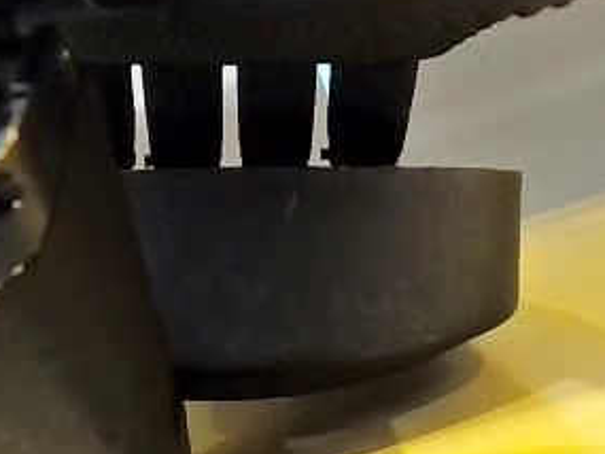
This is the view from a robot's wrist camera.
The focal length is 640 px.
1. What's the difference between how far pixel (550, 312) is and how far pixel (149, 300) is from the camera, in inches? No need to be exact.
~3 inches
2. Compared with pixel (56, 438), is pixel (370, 448) farther from the camera?
yes
3. Quick one: pixel (453, 206) or pixel (173, 41), which is farther out from the camera?
pixel (453, 206)
4. Tell me the distance from the viewpoint to pixel (431, 189). Answer in inches. No need to be exact.
~5 inches
